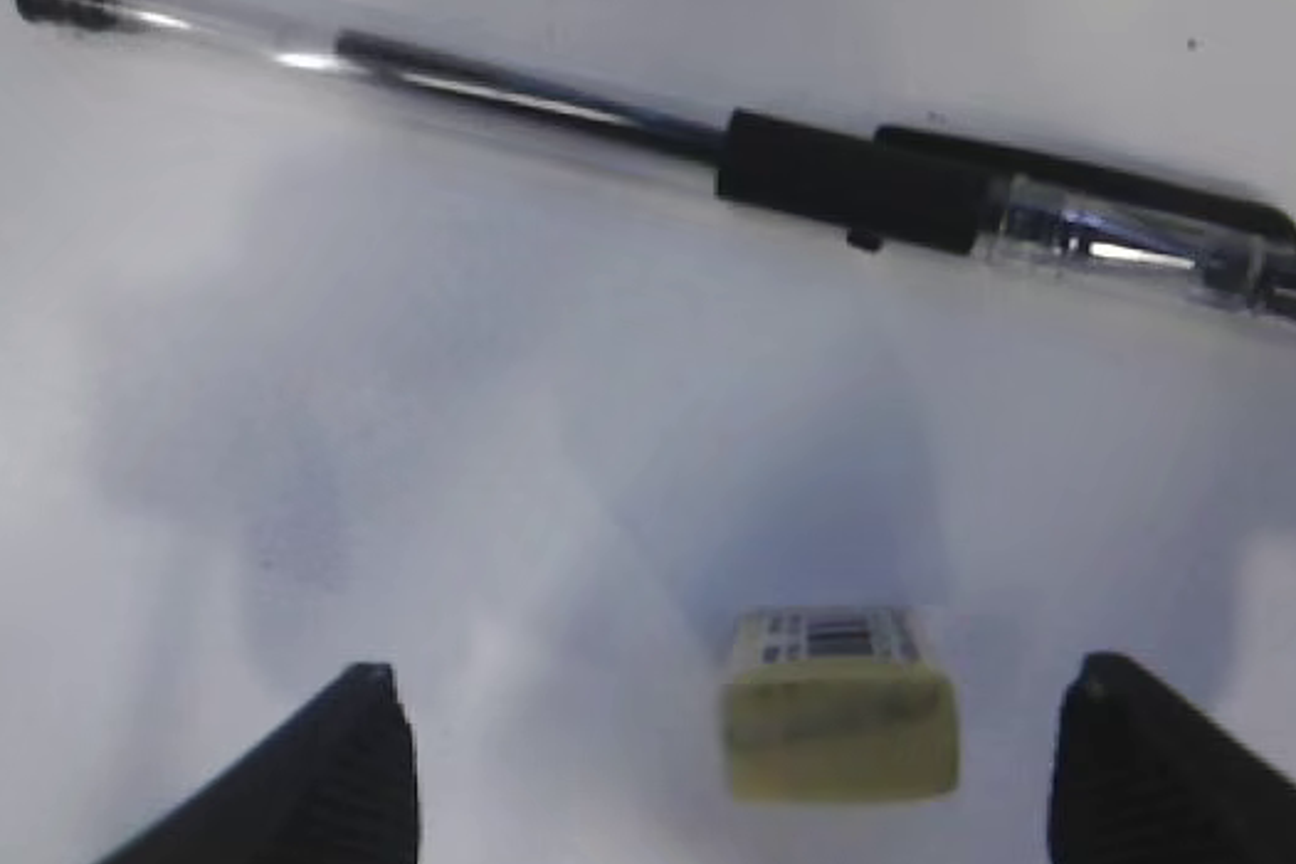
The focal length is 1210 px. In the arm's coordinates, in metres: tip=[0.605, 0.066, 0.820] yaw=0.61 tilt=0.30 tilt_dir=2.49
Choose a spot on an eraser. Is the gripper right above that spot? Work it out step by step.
Eraser: pixel (845, 704)
Where the gripper would land: (726, 695)
Offset right in the image ≈ 0.012 m
Offset up in the image ≈ 0.001 m
Image right, in the arm's axes = (cos(yaw), sin(yaw)) = (cos(0.61), sin(0.61)) = (0.820, 0.573)
Image up, in the arm's axes = (-sin(yaw), cos(yaw)) = (-0.573, 0.820)
Move = offset right × image right + offset up × image up = 0.012 × (0.820, 0.573) + 0.001 × (-0.573, 0.820) = (0.009, 0.008) m
New position = tip + move = (0.605, 0.066) + (0.009, 0.008) = (0.614, 0.074) m
Length of the move = √(0.009² + 0.008²) = 0.012 m
Lined up (within 0.02 m)? 0.012 < 0.02, so yes
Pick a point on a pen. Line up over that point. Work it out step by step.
Pen: pixel (687, 134)
Where the gripper would land: (726, 695)
Offset right in the image ≈ -0.007 m
Offset up in the image ≈ 0.058 m
Image right, in the arm's axes = (cos(yaw), sin(yaw)) = (cos(0.61), sin(0.61)) = (0.820, 0.573)
Image up, in the arm's axes = (-sin(yaw), cos(yaw)) = (-0.573, 0.820)
Move = offset right × image right + offset up × image up = -0.007 × (0.820, 0.573) + 0.058 × (-0.573, 0.820) = (-0.039, 0.044) m
New position = tip + move = (0.605, 0.066) + (-0.039, 0.044) = (0.566, 0.110) m
Length of the move = √((-0.039)² + 0.044²) = 0.059 m
Already lined up (within 0.02 m)? 0.059 ≥ 0.02, so no
